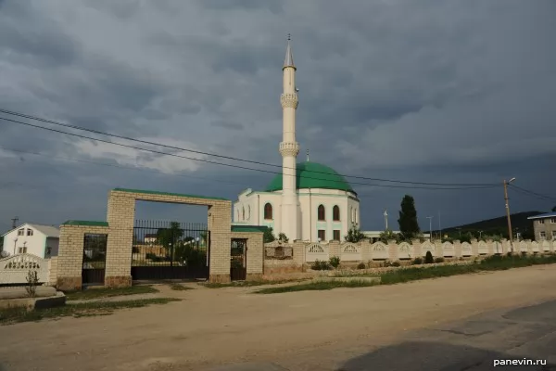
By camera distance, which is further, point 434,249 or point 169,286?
point 434,249

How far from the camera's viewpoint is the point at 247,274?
60.3ft

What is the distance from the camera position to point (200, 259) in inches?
741

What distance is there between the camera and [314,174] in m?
49.2

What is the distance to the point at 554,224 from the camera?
61.8m

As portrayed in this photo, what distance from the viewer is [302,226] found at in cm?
4566

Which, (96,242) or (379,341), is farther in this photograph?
(96,242)

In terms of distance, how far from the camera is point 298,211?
43375 millimetres

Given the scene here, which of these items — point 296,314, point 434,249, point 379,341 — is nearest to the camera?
point 379,341

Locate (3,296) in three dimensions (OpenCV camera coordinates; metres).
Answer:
(-7.67, 3.09, 11.08)

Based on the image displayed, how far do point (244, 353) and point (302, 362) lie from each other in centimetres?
96

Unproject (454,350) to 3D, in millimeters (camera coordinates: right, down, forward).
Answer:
(2563, 2388, 5762)

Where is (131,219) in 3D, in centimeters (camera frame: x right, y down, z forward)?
(-574, 132, 1552)

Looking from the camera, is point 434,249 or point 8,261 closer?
point 8,261

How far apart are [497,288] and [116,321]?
1286 cm

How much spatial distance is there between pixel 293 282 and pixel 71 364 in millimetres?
13390

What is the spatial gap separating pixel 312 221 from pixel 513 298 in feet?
112

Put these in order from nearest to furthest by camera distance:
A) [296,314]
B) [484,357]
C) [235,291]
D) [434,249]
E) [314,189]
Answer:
[484,357] → [296,314] → [235,291] → [434,249] → [314,189]

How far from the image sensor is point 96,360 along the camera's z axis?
541cm

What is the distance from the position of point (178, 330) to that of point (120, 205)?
917 cm

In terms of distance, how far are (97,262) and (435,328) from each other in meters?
14.8

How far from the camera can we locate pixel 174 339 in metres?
6.73

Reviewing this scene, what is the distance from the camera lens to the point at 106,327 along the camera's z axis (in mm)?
7648
